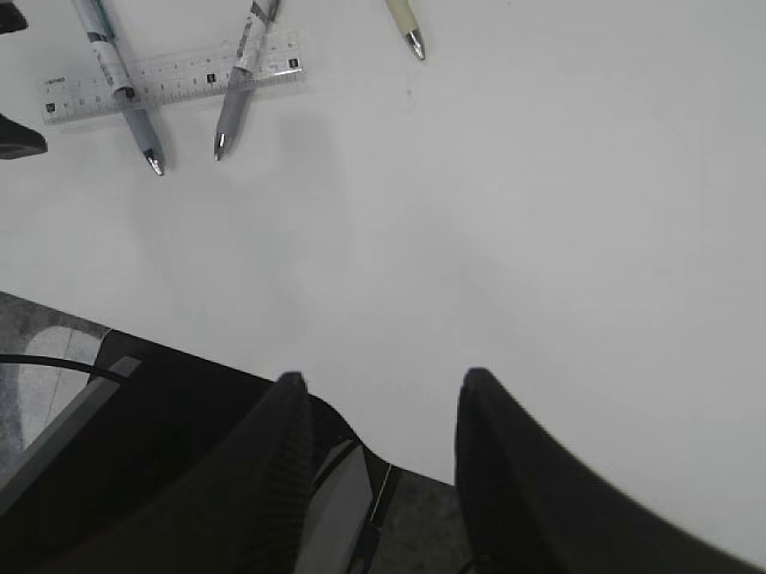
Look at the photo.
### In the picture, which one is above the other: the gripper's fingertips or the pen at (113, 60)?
The pen at (113, 60) appears above the gripper's fingertips in the picture.

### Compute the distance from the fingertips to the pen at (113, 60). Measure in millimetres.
Something like 319 millimeters.

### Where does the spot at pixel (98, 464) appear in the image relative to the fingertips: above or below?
The spot at pixel (98, 464) appears below the fingertips in the image.

